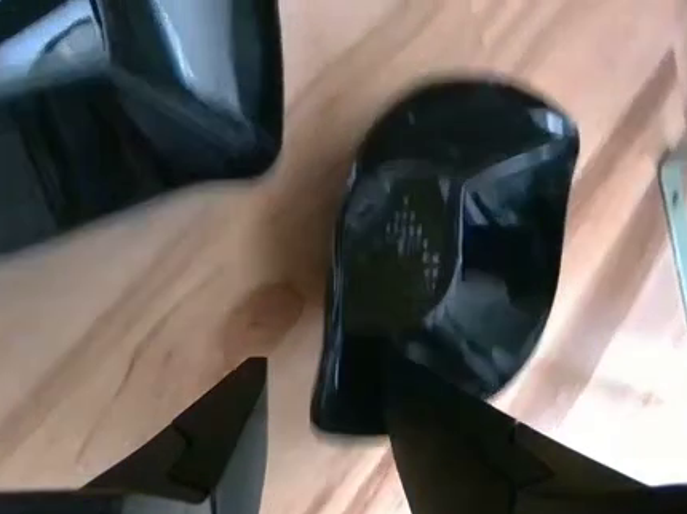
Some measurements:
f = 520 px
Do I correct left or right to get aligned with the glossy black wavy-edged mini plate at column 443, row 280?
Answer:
Right.
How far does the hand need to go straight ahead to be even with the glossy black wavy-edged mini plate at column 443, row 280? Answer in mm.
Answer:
15 mm.
